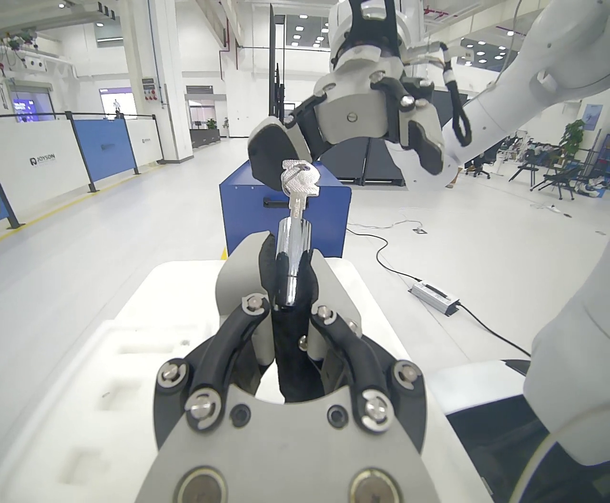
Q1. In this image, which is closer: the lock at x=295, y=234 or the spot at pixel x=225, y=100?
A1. The lock at x=295, y=234

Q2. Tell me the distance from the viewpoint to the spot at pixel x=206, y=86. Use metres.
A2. 6.232 m

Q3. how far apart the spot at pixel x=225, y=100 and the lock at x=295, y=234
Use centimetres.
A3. 803.2 cm

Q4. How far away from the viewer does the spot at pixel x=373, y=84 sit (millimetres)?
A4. 158 mm

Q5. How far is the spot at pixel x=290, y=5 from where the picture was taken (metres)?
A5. 4.780 m

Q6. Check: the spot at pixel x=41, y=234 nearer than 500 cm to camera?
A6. Yes

